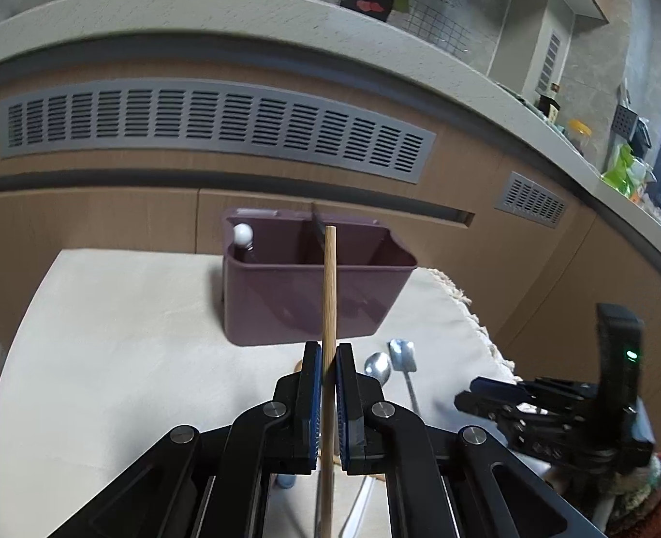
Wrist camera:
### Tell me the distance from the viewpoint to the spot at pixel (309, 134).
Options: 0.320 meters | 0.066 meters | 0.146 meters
0.320 meters

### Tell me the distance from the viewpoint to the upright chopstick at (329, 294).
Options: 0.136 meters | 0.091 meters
0.136 meters

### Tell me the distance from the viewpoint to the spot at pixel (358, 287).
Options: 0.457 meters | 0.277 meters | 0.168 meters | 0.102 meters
0.277 meters

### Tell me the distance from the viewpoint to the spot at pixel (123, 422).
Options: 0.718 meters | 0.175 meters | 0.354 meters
0.175 meters

